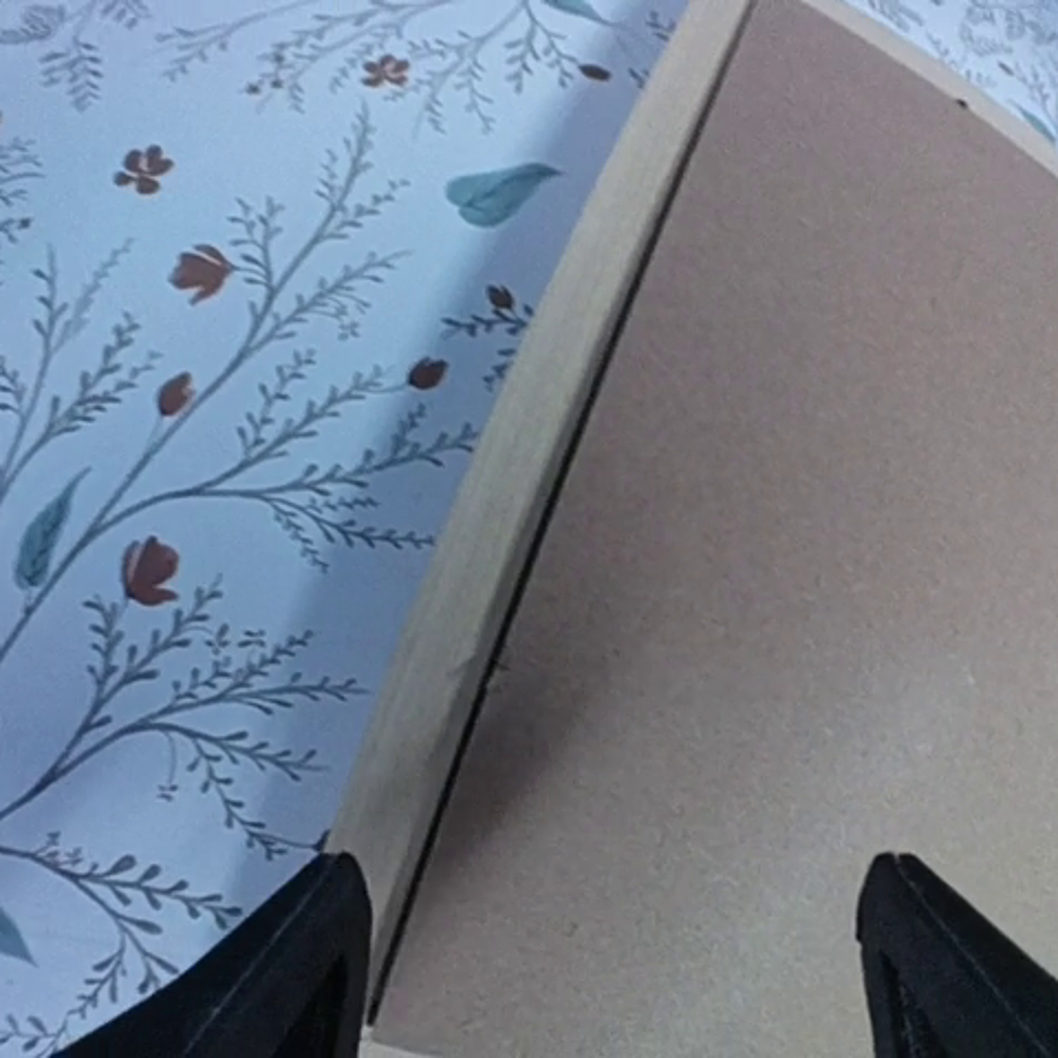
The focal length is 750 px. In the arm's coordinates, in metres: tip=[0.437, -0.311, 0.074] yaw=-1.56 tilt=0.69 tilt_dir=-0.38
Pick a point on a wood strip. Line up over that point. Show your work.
Wood strip: pixel (415, 732)
Going straight down, the gripper lands at: (528, 812)
Offset right in the picture ≈ -0.024 m
Offset up in the picture ≈ 0.017 m
Picture right, in the arm's axes = (cos(yaw), sin(yaw)) = (cos(-1.56), sin(-1.56)) = (0.011, -1.000)
Picture up, in the arm's axes = (-sin(yaw), cos(yaw)) = (1.000, 0.011)
Move = offset right × picture right + offset up × picture up = -0.024 × (0.011, -1.000) + 0.017 × (1.000, 0.011) = (0.017, 0.024) m
Target = tip + move = (0.437, -0.311) + (0.017, 0.024) = (0.454, -0.287) m
Distance to move = √(0.017² + 0.024²) = 0.029 m
Lined up before the move (within 0.02 m)? 0.029 ≥ 0.02, so no
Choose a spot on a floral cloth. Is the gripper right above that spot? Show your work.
Floral cloth: pixel (239, 243)
Going straight down, the gripper lands at: (528, 812)
Offset right in the picture ≈ -0.076 m
Offset up in the picture ≈ 0.132 m
Picture right, in the arm's axes = (cos(yaw), sin(yaw)) = (cos(-1.56), sin(-1.56)) = (0.011, -1.000)
Picture up, in the arm's axes = (-sin(yaw), cos(yaw)) = (1.000, 0.011)
Move = offset right × picture right + offset up × picture up = -0.076 × (0.011, -1.000) + 0.132 × (1.000, 0.011) = (0.131, 0.077) m
Target = tip + move = (0.437, -0.311) + (0.131, 0.077) = (0.568, -0.234) m
Distance to move = √(0.131² + 0.077²) = 0.152 m
Lined up (within 0.02 m)? 0.152 ≥ 0.02, so no
